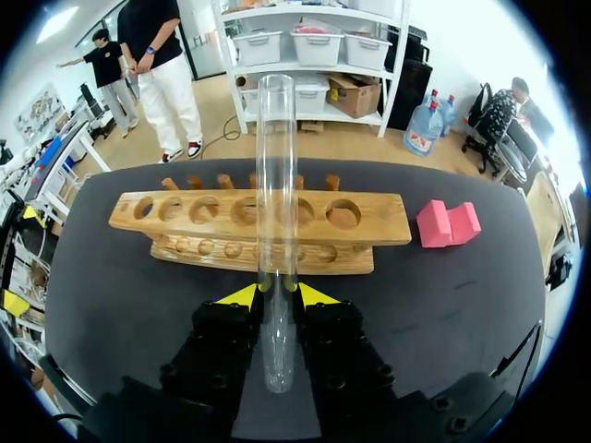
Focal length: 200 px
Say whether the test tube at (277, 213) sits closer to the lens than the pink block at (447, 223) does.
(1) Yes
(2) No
1
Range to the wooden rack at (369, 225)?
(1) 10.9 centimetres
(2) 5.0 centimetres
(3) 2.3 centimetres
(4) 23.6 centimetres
1
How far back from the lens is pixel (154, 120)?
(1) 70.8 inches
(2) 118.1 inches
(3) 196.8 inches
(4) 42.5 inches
4
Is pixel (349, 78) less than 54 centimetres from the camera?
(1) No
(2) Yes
1
